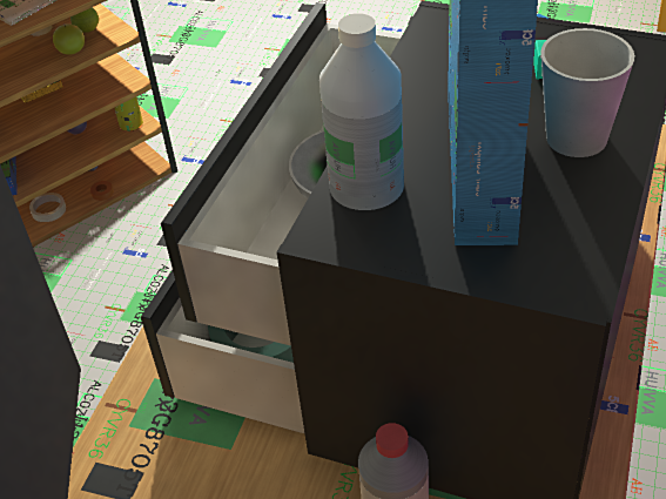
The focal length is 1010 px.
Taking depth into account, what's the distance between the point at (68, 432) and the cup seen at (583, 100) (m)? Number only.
0.562

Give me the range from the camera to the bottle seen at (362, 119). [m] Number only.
0.833

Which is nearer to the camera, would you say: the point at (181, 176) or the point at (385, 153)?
point at (385, 153)

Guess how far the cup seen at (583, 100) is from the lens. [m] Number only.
0.880

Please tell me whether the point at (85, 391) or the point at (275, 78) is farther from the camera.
point at (85, 391)

